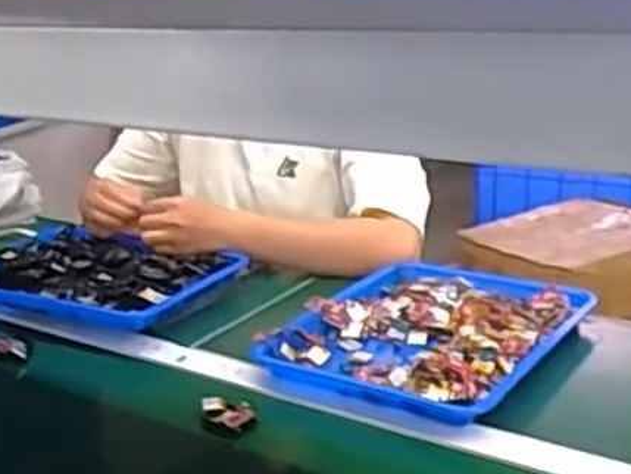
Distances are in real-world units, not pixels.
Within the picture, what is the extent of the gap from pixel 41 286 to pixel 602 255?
1.56 m

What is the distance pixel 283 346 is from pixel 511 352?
0.706ft

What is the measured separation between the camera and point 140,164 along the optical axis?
1416mm

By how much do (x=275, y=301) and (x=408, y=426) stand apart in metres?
0.33

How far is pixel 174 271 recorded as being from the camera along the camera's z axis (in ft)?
3.62

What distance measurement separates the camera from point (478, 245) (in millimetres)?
2523

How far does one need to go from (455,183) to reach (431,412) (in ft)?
5.88

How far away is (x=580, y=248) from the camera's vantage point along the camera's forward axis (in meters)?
2.41

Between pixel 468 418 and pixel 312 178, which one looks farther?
pixel 312 178

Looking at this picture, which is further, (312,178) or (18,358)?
(312,178)

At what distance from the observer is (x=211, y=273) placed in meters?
1.12

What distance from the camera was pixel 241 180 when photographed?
1.34 meters

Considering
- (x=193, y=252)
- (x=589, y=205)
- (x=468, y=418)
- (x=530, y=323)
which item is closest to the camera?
(x=468, y=418)

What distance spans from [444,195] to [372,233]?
1463 mm

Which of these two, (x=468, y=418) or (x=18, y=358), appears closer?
(x=468, y=418)

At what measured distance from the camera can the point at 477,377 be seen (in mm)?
876

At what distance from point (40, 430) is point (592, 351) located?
4.515 feet

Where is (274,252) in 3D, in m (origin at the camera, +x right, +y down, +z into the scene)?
(-0.052, 0.020, 1.184)

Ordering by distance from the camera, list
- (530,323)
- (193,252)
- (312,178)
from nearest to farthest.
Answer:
(530,323) → (193,252) → (312,178)

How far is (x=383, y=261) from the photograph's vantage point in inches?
45.63

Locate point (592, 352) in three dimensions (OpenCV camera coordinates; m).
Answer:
(0.277, 0.120, 1.017)

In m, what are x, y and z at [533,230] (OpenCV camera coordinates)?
(0.541, -0.010, 2.543)

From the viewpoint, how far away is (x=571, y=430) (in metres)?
0.85
